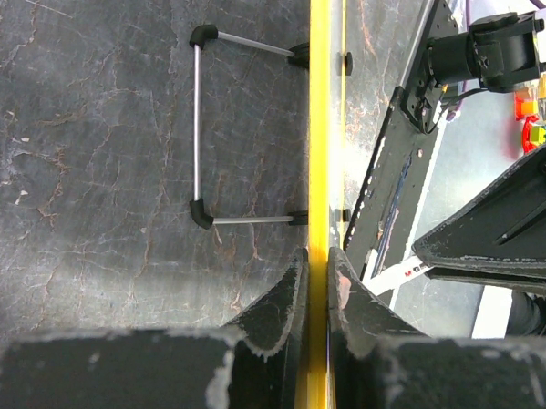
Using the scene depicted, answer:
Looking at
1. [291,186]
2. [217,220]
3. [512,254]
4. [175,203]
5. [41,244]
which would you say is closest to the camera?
[512,254]

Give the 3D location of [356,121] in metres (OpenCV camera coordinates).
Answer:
(0.097, -0.095, 0.445)

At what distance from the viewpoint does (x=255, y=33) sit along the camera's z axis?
0.35m

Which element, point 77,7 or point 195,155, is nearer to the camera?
point 77,7

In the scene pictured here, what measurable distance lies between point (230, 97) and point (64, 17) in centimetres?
12.3

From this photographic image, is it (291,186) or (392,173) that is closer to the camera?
(291,186)

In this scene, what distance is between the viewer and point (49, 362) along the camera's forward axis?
0.04 meters

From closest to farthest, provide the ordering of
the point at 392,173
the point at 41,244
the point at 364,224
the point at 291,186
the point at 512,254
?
the point at 512,254, the point at 41,244, the point at 291,186, the point at 364,224, the point at 392,173

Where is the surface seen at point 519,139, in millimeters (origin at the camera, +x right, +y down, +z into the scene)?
(540, -143, 802)

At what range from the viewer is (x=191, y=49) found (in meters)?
0.31

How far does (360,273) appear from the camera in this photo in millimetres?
460

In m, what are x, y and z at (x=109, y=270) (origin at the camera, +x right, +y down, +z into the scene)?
(-0.109, 0.045, 0.282)

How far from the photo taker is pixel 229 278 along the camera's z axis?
0.34 m

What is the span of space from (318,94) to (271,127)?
0.25 m

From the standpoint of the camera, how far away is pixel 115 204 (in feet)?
0.93

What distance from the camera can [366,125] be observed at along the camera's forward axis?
45.7cm

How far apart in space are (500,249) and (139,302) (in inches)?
9.51

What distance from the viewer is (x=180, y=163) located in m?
0.31

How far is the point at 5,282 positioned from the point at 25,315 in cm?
2.3

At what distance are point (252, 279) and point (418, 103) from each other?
1.090ft

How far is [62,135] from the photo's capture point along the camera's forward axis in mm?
261

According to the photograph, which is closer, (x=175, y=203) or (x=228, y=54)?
(x=175, y=203)

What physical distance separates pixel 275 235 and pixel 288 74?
15.3cm
